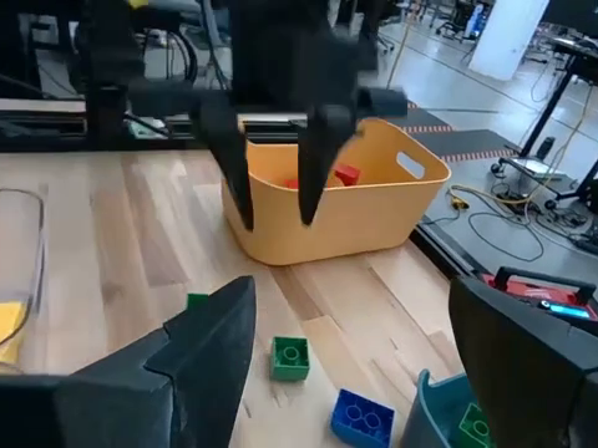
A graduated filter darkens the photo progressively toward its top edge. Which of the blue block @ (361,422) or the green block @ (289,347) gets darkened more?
The green block.
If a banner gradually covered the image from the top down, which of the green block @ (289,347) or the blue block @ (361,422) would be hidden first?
The green block.
